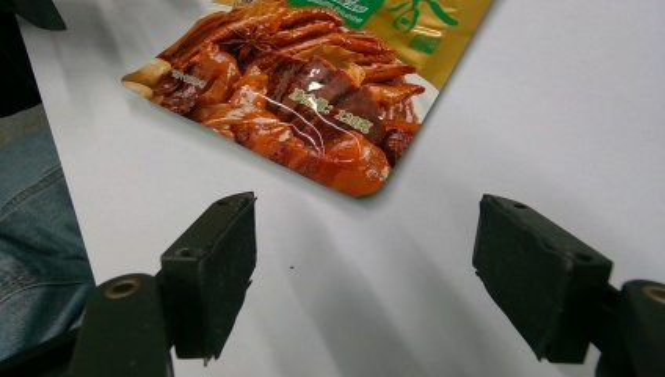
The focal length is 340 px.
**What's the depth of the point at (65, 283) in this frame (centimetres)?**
29.0

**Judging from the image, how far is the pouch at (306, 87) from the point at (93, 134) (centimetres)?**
13.1

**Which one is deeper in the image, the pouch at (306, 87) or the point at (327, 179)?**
pouch at (306, 87)

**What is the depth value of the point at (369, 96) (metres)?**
0.166

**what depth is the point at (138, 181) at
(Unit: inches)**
6.8

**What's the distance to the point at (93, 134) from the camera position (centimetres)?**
19.7

